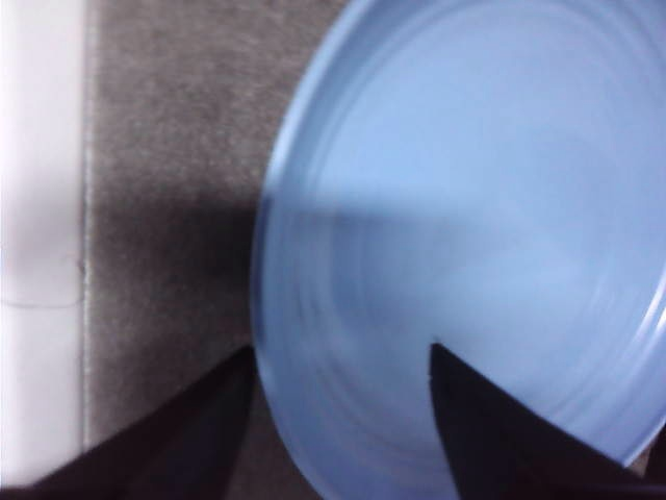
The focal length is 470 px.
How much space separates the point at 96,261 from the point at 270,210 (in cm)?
4.2

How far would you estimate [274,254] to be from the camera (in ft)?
0.399

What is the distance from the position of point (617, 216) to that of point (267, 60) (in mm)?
143

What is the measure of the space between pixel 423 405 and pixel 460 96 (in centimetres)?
9.7

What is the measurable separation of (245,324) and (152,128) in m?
0.055

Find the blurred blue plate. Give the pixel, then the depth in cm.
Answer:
[468,207], 14.7 cm

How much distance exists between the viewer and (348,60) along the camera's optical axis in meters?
0.118

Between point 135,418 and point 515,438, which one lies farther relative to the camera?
point 135,418

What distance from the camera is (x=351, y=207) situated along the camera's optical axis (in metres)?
0.129

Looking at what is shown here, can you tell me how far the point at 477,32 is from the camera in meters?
0.132

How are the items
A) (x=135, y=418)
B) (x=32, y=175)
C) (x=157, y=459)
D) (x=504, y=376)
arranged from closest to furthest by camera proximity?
(x=157, y=459)
(x=32, y=175)
(x=135, y=418)
(x=504, y=376)

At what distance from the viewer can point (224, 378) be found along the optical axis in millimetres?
102

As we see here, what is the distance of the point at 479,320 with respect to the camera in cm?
16.1

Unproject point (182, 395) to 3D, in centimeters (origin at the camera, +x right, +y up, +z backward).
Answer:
(-3.2, -2.9, -9.4)

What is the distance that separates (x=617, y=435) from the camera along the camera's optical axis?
193mm

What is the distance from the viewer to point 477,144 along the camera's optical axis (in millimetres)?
143

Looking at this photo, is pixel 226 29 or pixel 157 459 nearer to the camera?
pixel 157 459

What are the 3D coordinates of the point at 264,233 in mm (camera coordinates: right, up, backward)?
(-20, 4, -121)
